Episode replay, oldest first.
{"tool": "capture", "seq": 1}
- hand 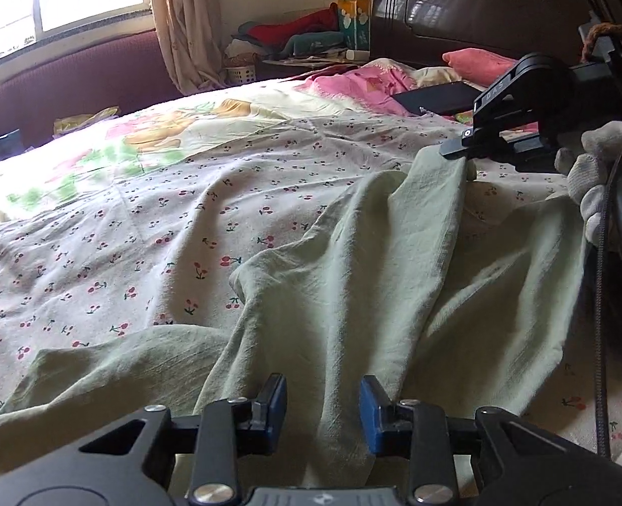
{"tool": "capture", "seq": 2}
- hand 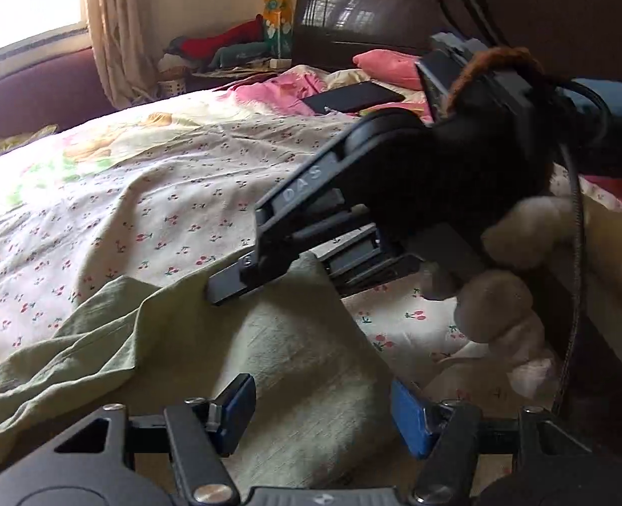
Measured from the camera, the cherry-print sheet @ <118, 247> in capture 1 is 33.0 cm away.
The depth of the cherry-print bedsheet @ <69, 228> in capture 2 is 37.8 cm.
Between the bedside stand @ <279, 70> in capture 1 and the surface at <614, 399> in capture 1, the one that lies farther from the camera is the bedside stand @ <279, 70> in capture 1.
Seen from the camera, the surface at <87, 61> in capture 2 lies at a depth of 154.0 cm.
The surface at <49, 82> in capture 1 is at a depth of 140.7 cm.
